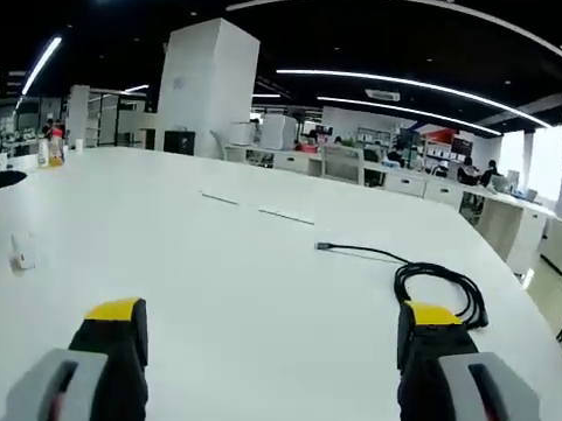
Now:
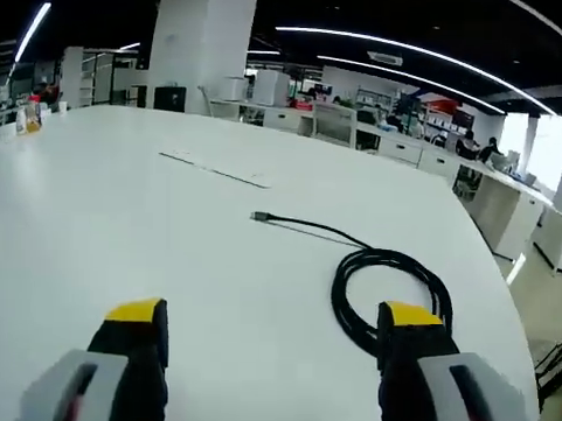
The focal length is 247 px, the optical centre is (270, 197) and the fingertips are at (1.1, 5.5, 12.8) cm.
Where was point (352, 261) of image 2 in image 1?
[401, 274]
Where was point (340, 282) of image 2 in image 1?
[401, 294]
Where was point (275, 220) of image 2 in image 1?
[335, 248]
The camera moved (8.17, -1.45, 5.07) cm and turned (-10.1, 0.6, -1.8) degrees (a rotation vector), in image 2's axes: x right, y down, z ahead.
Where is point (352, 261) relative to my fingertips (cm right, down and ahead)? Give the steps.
Match in image 1: (401, 274)
Lens distortion: too large to triangulate
Estimated depth ≈ 25.5 cm
Right of the camera ≈ 8.9 cm
Down from the camera ≈ 7.0 cm
Offset = (right, down, depth) − fingertips = (8.9, 7.0, 25.5) − (1.1, 5.5, 12.8) = (7.8, 1.5, 12.7) cm
Would the fingertips close on that exact spot? no
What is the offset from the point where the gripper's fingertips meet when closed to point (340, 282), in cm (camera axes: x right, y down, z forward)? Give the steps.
Match in image 1: (401, 294)
Lens distortion: too large to triangulate
Estimated depth ≈ 22.4 cm
Right of the camera ≈ 6.8 cm
Down from the camera ≈ 8.3 cm
Offset = (right, down, depth) − fingertips = (6.8, 8.3, 22.4) − (1.1, 5.5, 12.8) = (5.7, 2.8, 9.6) cm
Would the fingertips close on that exact spot? no
